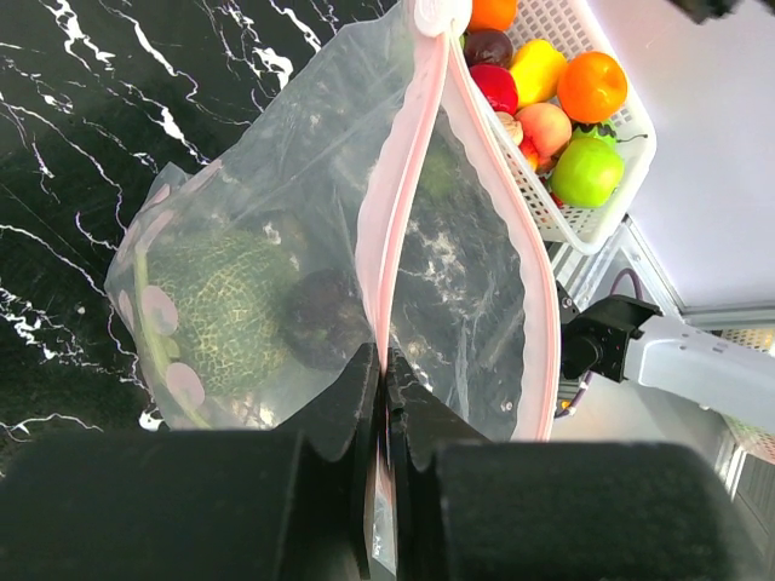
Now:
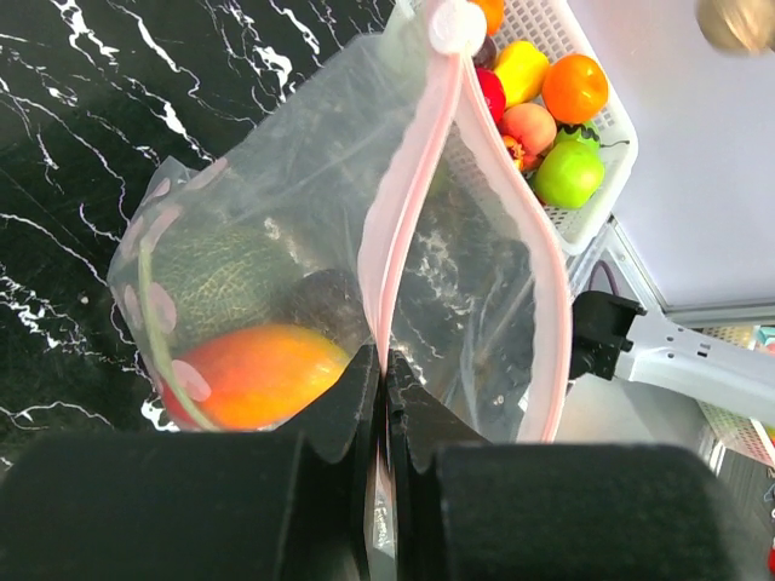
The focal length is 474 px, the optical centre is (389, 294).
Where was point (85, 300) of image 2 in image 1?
[82, 311]
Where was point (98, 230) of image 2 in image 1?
[95, 239]
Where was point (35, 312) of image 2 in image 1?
[31, 324]
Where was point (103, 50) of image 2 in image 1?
[99, 55]
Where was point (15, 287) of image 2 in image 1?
[10, 298]
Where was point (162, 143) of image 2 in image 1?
[160, 149]
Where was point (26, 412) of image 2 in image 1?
[22, 424]
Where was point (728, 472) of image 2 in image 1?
[748, 477]
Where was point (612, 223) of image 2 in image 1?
[626, 222]
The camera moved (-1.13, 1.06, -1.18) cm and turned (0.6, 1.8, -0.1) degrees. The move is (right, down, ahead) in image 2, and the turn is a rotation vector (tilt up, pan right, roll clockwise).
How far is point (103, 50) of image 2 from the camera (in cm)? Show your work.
In image 1: (99, 55)
Lens distortion: small
Without the rotation = (99, 55) rotated by (-0.6, -1.8, 0.1) degrees = (80, 56)
Disparity in x = 80 − 103 = -23 px
Pixels from centre = 80 − 389 = -309 px
Depth = (focal length × move right − pixels from centre × move ahead) ÷ disparity = (474 × (-1.13) − (-309) × (-1.18)) ÷ (-23) = (-535.62 − 364.62) ÷ (-23) = -900.24 ÷ (-23) = 39.1 cm
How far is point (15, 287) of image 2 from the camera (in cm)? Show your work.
In image 1: (10, 298)
Lens distortion: small
Without the rotation = (10, 298) rotated by (-0.6, -1.8, 0.1) degrees = (-15, 302)
Disparity in x = -15 − 15 = -30 px
Pixels from centre = -15 − 389 = -404 px
Depth = (focal length × move right − pixels from centre × move ahead) ÷ disparity = (474 × (-1.13) − (-404) × (-1.18)) ÷ (-30) = (-535.62 − 476.72) ÷ (-30) = -1012.34 ÷ (-30) = 33.7 cm
